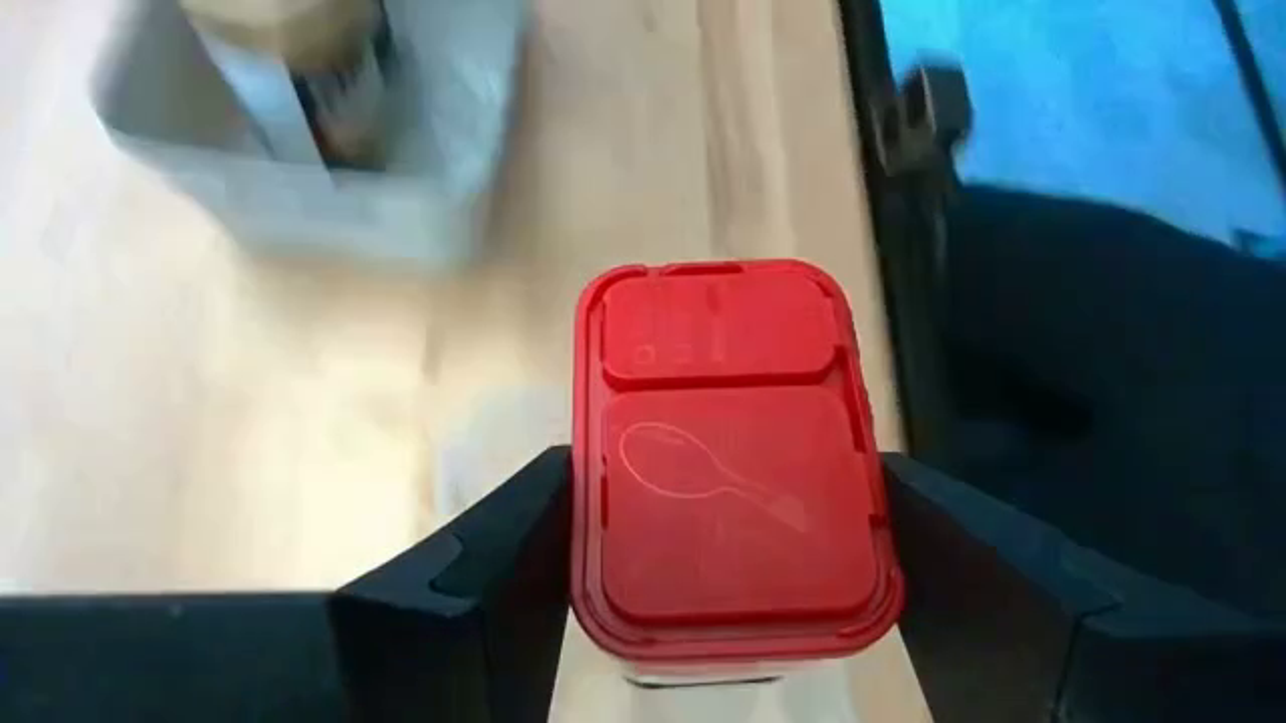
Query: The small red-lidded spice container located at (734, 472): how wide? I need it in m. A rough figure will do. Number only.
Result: 0.04
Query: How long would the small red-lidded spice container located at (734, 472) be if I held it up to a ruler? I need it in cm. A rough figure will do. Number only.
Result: 6
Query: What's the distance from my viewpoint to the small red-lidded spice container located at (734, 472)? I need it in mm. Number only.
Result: 97
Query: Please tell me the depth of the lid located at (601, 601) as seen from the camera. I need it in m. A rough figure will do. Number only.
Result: 0.09
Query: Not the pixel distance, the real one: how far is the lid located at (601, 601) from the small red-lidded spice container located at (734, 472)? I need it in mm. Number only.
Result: 26
